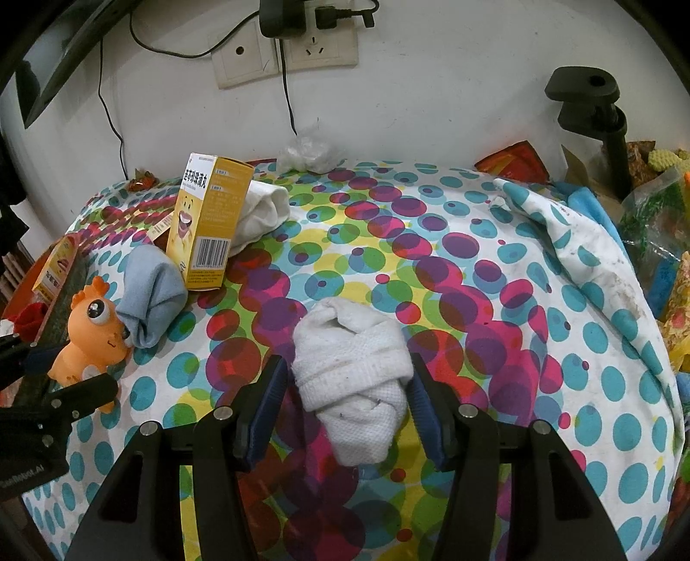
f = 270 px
10 centimeters wide hole, the rolled white sock pass or not
A. No
B. Yes
Answer:
B
